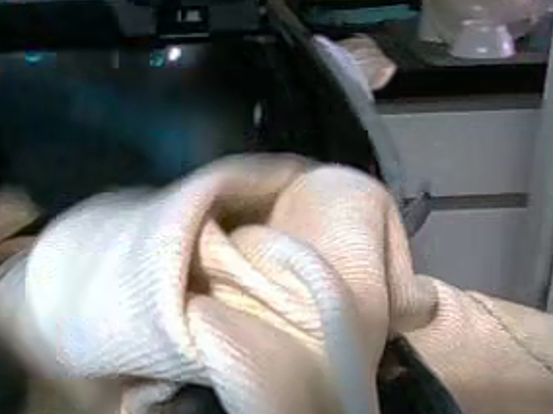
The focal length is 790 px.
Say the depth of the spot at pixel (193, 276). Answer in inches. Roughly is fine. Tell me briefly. The estimated depth of the spot at pixel (193, 276) from the camera is 3 inches.
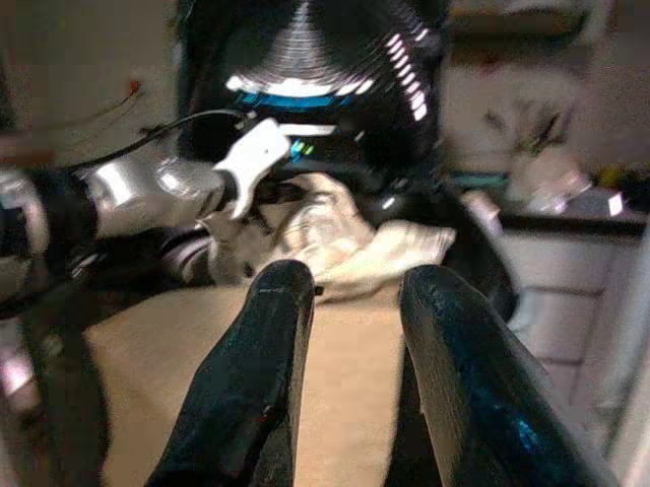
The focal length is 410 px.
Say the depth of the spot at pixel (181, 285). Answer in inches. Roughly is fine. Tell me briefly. The estimated depth of the spot at pixel (181, 285) from the camera is 18 inches.
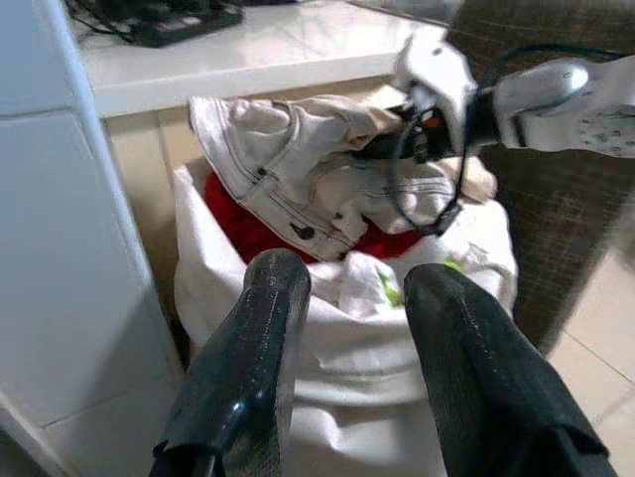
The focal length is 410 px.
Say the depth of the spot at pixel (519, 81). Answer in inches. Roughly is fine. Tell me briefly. The estimated depth of the spot at pixel (519, 81) from the camera is 12 inches.
